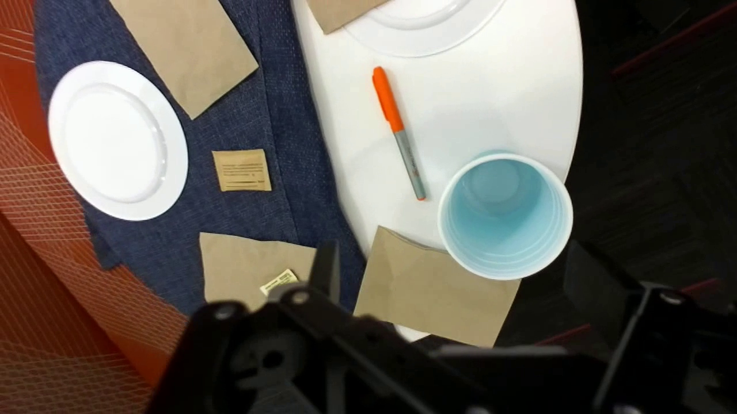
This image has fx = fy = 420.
In terms of distance to the camera, between the spot at pixel column 566, row 49 and the spot at pixel column 145, row 31 the larger belongs to the spot at pixel column 145, row 31.
When the cup at column 501, row 229 and the spot at pixel column 706, row 31 are compared by camera distance, the farther is the spot at pixel column 706, row 31.
From the spot at pixel column 693, row 250 to the cup at column 501, row 229 it is 101.6 cm.
